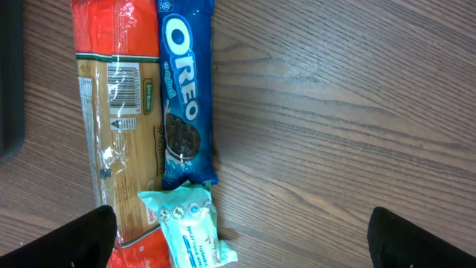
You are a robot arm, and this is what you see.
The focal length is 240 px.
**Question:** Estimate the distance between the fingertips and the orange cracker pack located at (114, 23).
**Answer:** From the fingertips, the distance to the orange cracker pack located at (114, 23) comes to 184 mm.

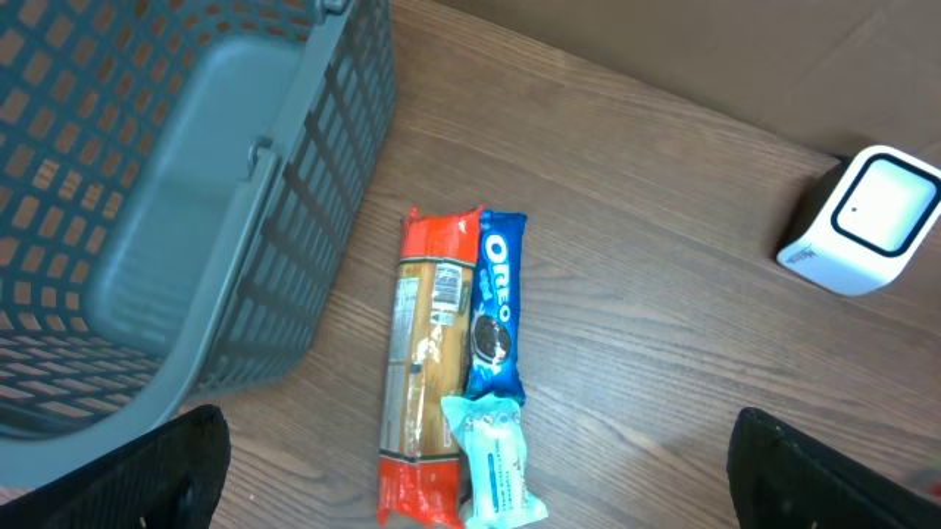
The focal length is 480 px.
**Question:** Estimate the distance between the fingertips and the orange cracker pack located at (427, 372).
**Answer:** From the fingertips, the distance to the orange cracker pack located at (427, 372) comes to 343 mm.

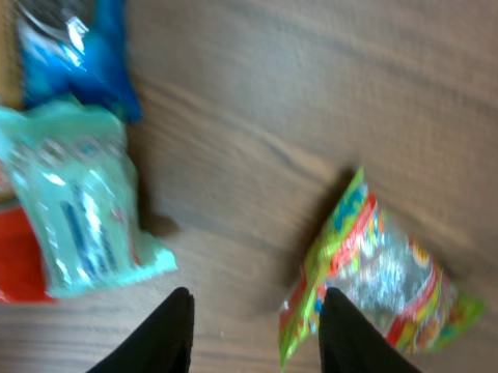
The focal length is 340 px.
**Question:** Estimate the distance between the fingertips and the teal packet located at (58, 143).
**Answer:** From the fingertips, the distance to the teal packet located at (58, 143) comes to 127 mm.

